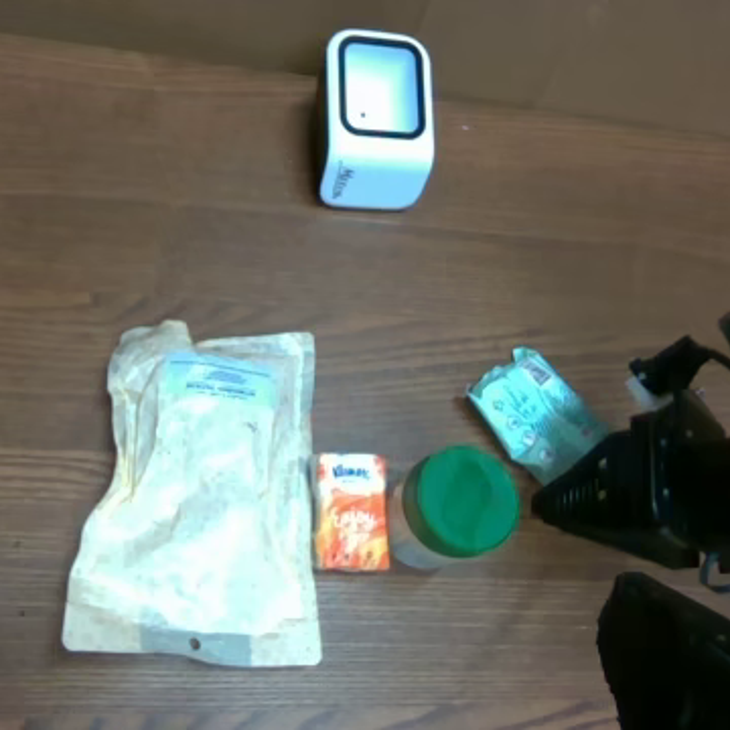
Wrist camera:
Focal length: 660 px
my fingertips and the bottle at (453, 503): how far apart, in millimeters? 317
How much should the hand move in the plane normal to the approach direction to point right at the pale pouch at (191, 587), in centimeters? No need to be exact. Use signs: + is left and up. [+6, -23]
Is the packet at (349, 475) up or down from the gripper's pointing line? down
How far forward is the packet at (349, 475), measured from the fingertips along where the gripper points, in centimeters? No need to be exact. 29
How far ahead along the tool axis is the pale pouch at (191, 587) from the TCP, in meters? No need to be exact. 0.23
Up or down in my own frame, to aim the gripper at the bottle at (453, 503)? down
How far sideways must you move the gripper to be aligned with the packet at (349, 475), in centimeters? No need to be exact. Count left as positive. -4
